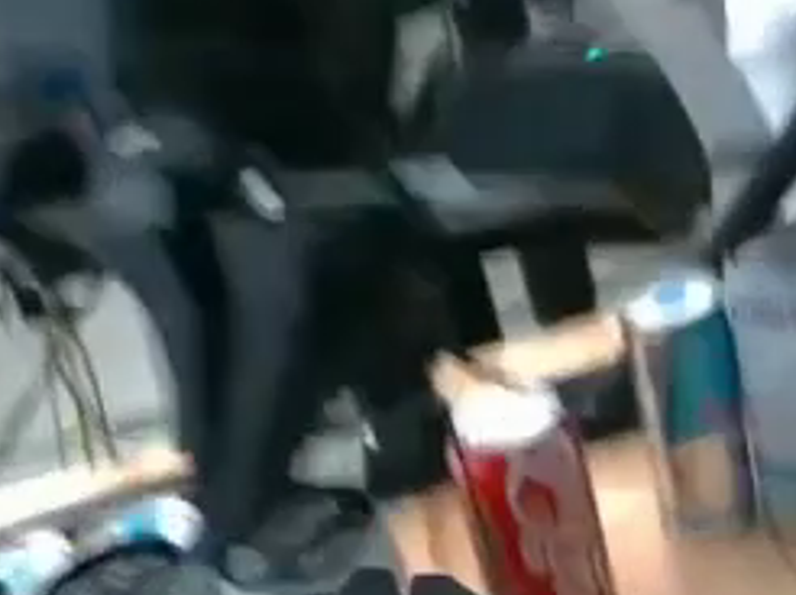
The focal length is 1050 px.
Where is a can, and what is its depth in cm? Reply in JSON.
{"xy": [674, 324], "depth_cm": 51.1}
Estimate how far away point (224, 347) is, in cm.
24.2
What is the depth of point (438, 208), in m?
0.223
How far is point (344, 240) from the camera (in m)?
0.216
